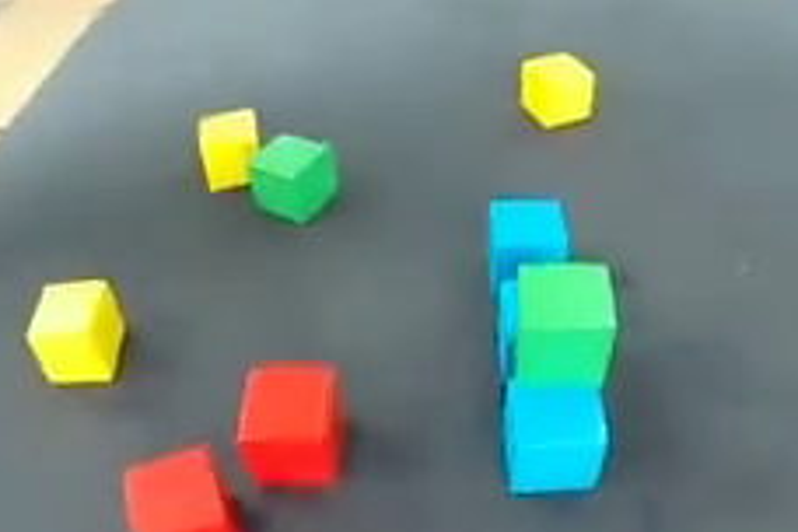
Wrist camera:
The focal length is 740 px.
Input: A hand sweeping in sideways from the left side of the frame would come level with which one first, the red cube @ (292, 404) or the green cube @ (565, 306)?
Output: the red cube
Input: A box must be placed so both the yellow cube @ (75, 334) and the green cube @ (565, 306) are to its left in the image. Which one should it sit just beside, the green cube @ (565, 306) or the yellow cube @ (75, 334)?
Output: the green cube
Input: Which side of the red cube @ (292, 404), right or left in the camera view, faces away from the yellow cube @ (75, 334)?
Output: right
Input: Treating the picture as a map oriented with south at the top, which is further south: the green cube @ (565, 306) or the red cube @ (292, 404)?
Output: the green cube
